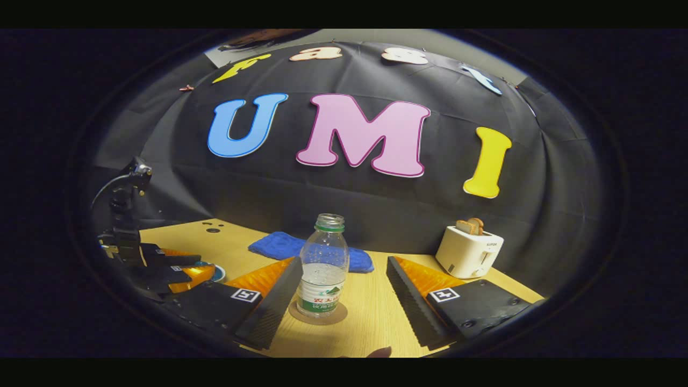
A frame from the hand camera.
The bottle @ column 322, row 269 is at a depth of 22.2 cm.
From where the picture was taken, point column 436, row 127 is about 52.0 cm away.
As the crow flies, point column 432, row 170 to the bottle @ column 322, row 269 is 53.7 cm.
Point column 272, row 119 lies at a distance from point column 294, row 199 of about 36.2 cm.
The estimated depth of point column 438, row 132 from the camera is 52.3 cm.
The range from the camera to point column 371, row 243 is 62.5 cm.
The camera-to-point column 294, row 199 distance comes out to 61.2 cm.
